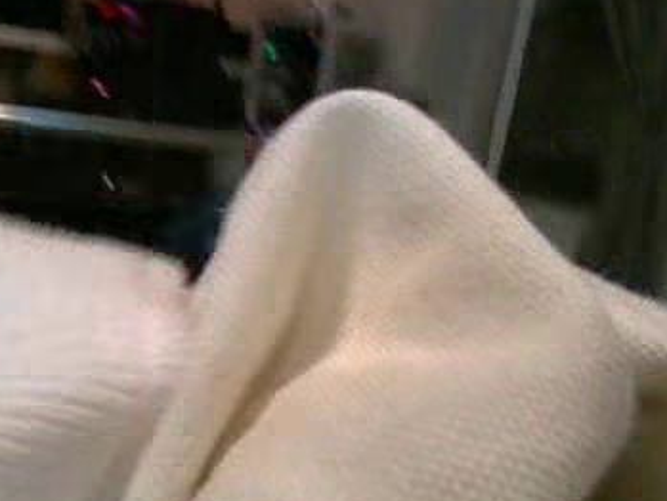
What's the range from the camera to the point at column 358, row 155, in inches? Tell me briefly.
Roughly 3.1 inches from the viewpoint.
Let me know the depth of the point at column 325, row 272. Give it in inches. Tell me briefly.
Close to 2.9 inches.
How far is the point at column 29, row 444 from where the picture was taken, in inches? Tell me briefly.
Looks like 2.3 inches.
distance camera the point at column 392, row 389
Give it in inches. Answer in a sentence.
That's 2.5 inches.
